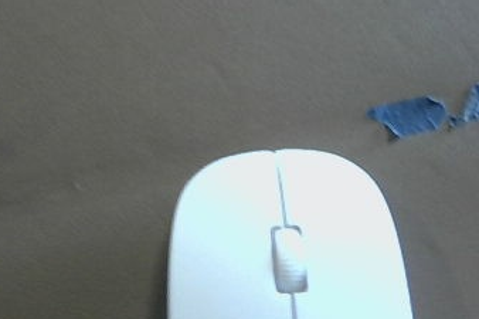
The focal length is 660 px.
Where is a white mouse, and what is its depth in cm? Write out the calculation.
Location: (291, 311)
Edges: (169, 283), (406, 283)
Size in the image = 406 - 169 = 237 px
Actual size ≈ 5.5 cm
Depth = focal length · actual size / size in the image = 660 · 5.5 / 237 = 15.3 cm
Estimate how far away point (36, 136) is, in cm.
17.5
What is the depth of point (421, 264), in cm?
17.4
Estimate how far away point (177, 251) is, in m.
0.153
